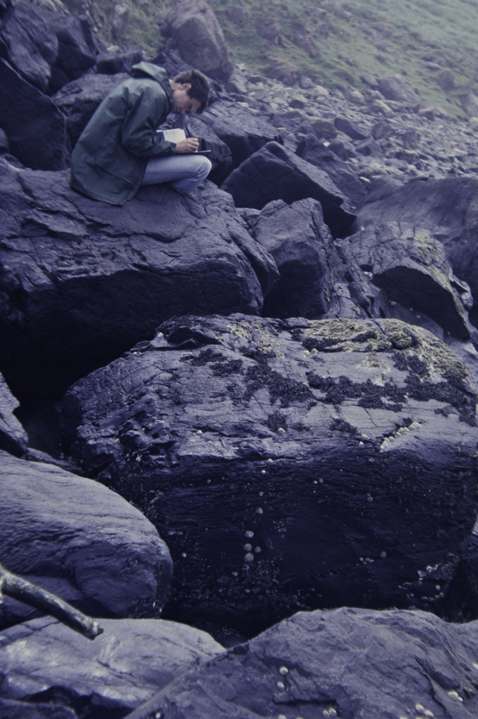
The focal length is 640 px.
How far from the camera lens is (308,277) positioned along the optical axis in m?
7.54

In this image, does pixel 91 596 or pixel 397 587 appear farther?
pixel 397 587

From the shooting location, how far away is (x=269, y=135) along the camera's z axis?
11.7 m

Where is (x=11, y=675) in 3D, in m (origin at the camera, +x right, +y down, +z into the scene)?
(-1.04, 1.45, 3.00)

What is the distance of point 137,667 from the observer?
130 inches

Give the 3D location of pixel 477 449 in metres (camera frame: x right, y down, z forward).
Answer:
(1.84, 0.69, 4.84)

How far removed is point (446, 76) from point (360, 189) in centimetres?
3915

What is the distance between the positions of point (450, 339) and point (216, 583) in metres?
5.32

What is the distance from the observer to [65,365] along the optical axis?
20.0ft

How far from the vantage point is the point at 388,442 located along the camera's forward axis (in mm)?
4723

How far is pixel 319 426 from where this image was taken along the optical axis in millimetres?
4838

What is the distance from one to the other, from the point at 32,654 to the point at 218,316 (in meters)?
3.46

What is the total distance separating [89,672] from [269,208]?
6.51 m

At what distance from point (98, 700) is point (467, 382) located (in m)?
4.00

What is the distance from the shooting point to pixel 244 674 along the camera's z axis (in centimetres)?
314

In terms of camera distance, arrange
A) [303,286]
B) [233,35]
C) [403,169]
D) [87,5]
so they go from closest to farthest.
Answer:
1. [303,286]
2. [403,169]
3. [87,5]
4. [233,35]

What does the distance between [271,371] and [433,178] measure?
9.03m

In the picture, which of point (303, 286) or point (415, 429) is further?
point (303, 286)

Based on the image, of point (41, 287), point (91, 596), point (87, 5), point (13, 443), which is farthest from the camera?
point (87, 5)

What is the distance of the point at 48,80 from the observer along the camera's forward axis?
11.1 metres

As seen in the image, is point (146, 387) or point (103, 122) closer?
point (146, 387)

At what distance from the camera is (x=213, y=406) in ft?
16.2

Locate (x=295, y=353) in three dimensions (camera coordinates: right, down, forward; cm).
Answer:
(51, -5, 572)
